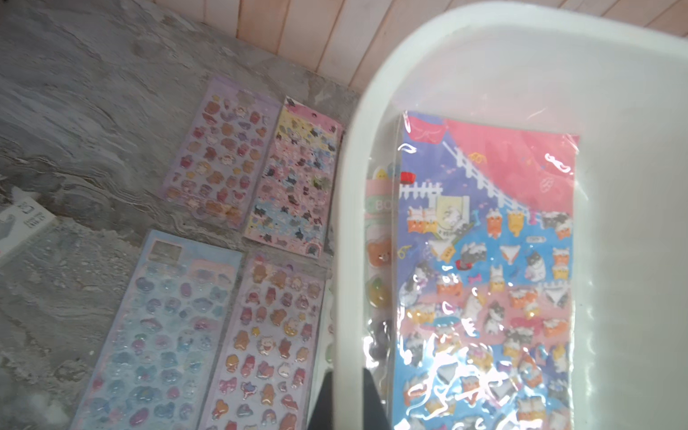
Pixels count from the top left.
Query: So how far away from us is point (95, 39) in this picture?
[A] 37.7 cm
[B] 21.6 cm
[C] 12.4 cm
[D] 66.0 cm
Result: [A]
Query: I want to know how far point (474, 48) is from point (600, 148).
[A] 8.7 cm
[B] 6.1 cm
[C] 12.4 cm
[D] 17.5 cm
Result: [A]
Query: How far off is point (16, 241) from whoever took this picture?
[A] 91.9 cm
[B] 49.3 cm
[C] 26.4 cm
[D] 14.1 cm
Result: [C]
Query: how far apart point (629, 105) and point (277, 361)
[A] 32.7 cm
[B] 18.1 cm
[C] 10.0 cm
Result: [A]
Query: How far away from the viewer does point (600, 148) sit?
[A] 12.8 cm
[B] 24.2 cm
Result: [A]
